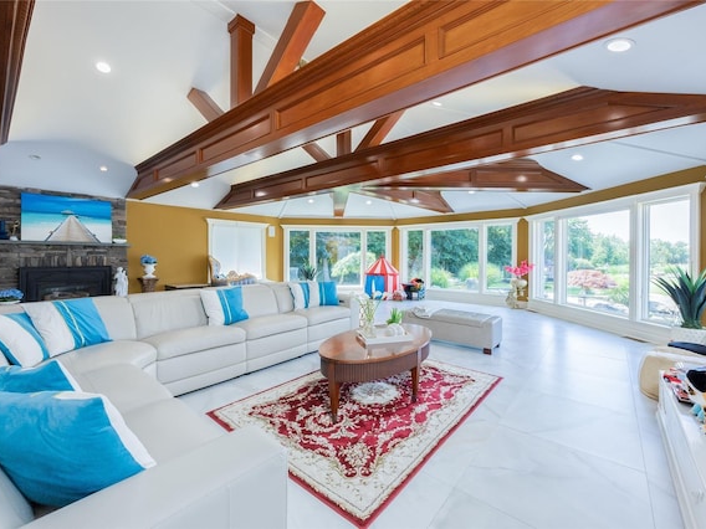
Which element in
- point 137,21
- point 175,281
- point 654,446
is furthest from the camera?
point 175,281

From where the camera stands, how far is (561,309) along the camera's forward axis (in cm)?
621

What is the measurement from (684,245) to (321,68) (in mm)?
5086

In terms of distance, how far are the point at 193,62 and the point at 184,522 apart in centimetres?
396

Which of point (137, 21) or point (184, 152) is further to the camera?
point (184, 152)

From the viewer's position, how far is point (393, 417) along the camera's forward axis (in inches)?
101

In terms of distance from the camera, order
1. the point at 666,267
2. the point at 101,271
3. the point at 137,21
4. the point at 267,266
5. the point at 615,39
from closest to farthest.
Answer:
1. the point at 615,39
2. the point at 137,21
3. the point at 666,267
4. the point at 101,271
5. the point at 267,266

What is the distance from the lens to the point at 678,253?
426 centimetres

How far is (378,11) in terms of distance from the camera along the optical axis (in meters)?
2.37

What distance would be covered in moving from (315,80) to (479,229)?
22.1ft

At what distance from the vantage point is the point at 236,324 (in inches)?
146

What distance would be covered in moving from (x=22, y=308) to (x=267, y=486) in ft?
9.79

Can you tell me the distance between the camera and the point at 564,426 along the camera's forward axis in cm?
242

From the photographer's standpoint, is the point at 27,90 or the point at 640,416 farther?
the point at 27,90

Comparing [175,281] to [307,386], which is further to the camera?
[175,281]

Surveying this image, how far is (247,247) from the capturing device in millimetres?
8219

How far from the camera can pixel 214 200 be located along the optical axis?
705 cm

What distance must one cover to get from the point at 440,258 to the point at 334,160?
17.7 feet

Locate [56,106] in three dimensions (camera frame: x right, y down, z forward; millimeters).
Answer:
(-3459, -1854, 3875)

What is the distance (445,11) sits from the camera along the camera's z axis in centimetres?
168

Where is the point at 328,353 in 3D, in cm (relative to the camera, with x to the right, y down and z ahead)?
(-20, 75, 277)

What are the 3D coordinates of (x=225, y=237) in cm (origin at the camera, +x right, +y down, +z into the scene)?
(-299, -63, 773)

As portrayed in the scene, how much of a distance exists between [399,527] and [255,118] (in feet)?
9.99
